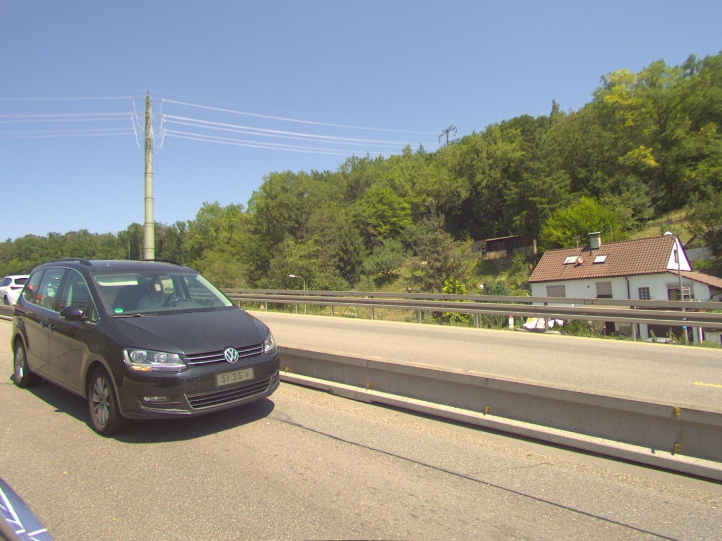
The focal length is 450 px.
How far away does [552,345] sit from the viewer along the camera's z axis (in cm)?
944

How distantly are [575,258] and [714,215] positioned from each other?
1390 centimetres

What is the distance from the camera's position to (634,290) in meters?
34.9

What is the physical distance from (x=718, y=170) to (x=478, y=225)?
33.5 m

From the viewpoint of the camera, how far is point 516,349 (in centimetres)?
908

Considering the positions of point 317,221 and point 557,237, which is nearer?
point 557,237

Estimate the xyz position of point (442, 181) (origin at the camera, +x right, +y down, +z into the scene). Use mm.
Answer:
(13661, -14571, 75516)

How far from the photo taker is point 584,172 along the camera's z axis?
6193 centimetres

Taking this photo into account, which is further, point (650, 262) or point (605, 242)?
point (605, 242)

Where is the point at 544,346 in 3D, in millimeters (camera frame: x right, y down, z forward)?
(3791, 1523, 9327)

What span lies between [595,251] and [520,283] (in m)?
13.9

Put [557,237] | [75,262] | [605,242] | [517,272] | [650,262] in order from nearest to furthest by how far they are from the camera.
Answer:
[75,262]
[650,262]
[605,242]
[557,237]
[517,272]

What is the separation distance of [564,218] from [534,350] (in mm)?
45427

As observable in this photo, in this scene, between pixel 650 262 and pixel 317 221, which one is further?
pixel 317 221

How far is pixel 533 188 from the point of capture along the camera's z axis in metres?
55.4

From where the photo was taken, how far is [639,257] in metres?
36.1

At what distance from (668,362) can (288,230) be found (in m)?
73.9

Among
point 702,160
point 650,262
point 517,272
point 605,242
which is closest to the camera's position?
point 650,262

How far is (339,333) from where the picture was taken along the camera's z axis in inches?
464

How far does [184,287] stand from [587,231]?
47.7m

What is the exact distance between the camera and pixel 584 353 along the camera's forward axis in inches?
337

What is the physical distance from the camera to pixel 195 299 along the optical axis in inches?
244

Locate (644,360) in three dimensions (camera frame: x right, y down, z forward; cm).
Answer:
(484, 150, 773)
